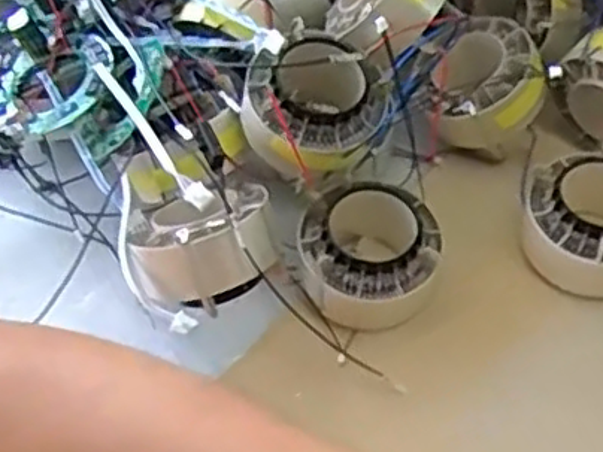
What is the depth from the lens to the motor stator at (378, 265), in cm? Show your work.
Opposite edges: (369, 181), (369, 332)
Physical span across the line of sight: about 7.0 cm
Span in pixels = 332 - 181 = 151 px
Focal length: about 870 px
Depth = focal length * physical span / span in pixels = 870 * 7.0 / 151 = 40.3 cm
